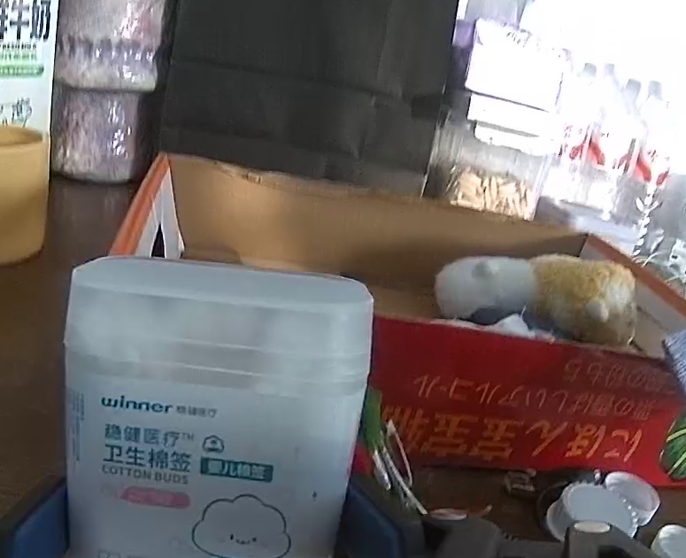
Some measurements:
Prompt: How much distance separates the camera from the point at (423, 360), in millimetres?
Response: 244 millimetres

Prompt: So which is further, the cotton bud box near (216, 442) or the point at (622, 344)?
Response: the point at (622, 344)

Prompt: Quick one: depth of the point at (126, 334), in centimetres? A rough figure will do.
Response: 11 centimetres

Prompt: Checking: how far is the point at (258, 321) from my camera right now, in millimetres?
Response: 111 millimetres

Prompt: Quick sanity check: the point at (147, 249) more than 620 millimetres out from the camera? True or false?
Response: false

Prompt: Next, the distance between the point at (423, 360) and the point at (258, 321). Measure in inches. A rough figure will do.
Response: 6 inches

